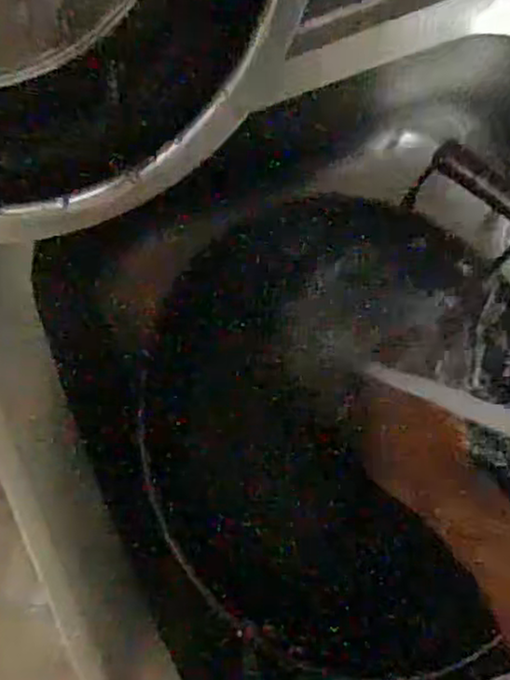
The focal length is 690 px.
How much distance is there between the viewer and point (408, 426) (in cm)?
51.1

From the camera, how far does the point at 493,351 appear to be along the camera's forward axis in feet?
1.770

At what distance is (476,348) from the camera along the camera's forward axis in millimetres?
534

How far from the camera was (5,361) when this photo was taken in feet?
1.511

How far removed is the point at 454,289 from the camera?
0.546 meters

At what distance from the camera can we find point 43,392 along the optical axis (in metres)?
0.475

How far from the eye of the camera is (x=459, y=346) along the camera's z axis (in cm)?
53.0

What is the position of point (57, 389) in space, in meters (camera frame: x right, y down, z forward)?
(-0.135, 0.034, 0.481)

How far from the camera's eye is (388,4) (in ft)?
1.467

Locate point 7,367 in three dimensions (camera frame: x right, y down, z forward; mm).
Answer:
(-162, 18, 461)

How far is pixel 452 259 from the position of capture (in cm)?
55.2
